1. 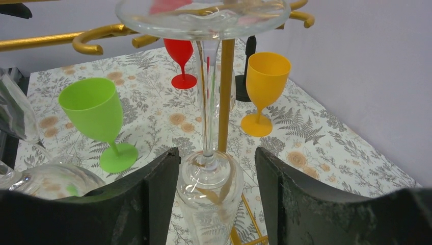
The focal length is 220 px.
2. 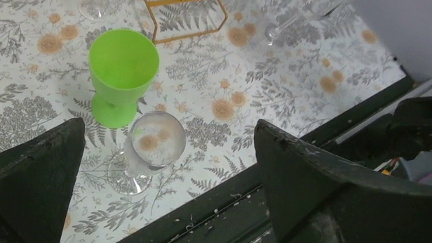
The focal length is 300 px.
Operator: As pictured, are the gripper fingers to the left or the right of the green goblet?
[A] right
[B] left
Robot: A
